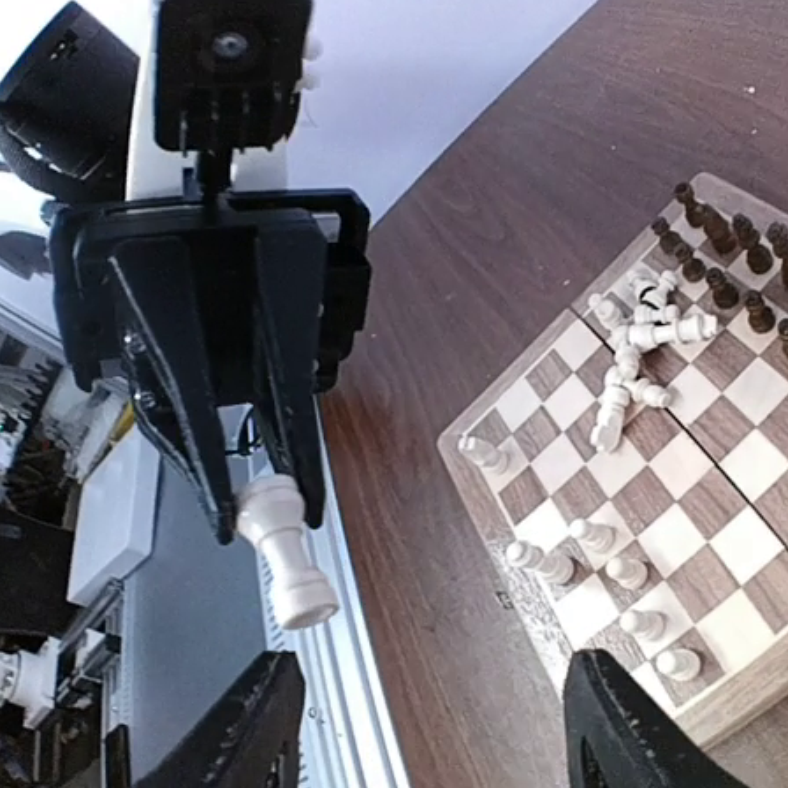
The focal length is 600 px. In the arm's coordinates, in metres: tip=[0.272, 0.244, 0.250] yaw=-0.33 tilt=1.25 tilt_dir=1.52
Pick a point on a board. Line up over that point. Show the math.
Board: pixel (780, 535)
Spot straight below the gripper: (737, 722)
Error right in the picture ≈ 0.042 m
Error up in the picture ≈ 0.081 m
Picture right, in the arm's axes = (cos(yaw), sin(yaw)) = (cos(-0.33), sin(-0.33)) = (0.946, -0.324)
Picture up, in the arm's axes = (-sin(yaw), cos(yaw)) = (0.324, 0.946)
Move = error right × picture right + error up × picture up = 0.042 × (0.946, -0.324) + 0.081 × (0.324, 0.946) = (0.066, 0.063) m
Goal = tip + move = (0.272, 0.244) + (0.066, 0.063) = (0.338, 0.307) m
Length of the move = √(0.066² + 0.063²) = 0.091 m
Lined up to begin with (within 0.02 m)? 0.091 ≥ 0.02, so no
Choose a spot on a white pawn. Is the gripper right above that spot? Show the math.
White pawn: pixel (679, 663)
Spot straight below the gripper: (737, 722)
Error right in the picture ≈ -0.020 m
Error up in the picture ≈ 0.034 m
Picture right, in the arm's axes = (cos(yaw), sin(yaw)) = (cos(-0.33), sin(-0.33)) = (0.946, -0.324)
Picture up, in the arm's axes = (-sin(yaw), cos(yaw)) = (0.324, 0.946)
Move = error right × picture right + error up × picture up = -0.020 × (0.946, -0.324) + 0.034 × (0.324, 0.946) = (-0.008, 0.039) m
Goal = tip + move = (0.272, 0.244) + (-0.008, 0.039) = (0.264, 0.283) m
Length of the move = √((-0.008)² + 0.039²) = 0.040 m
Lined up (within 0.02 m)? 0.040 ≥ 0.02, so no
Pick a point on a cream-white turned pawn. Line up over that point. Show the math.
Cream-white turned pawn: pixel (628, 572)
Spot straight below the gripper: (737, 722)
Error right in the picture ≈ -0.035 m
Error up in the picture ≈ 0.086 m
Picture right, in the arm's axes = (cos(yaw), sin(yaw)) = (cos(-0.33), sin(-0.33)) = (0.946, -0.324)
Picture up, in the arm's axes = (-sin(yaw), cos(yaw)) = (0.324, 0.946)
Move = error right × picture right + error up × picture up = -0.035 × (0.946, -0.324) + 0.086 × (0.324, 0.946) = (-0.005, 0.093) m
Goal = tip + move = (0.272, 0.244) + (-0.005, 0.093) = (0.267, 0.337) m
Length of the move = √((-0.005)² + 0.093²) = 0.093 m
Lined up to begin with (within 0.02 m)? 0.093 ≥ 0.02, so no
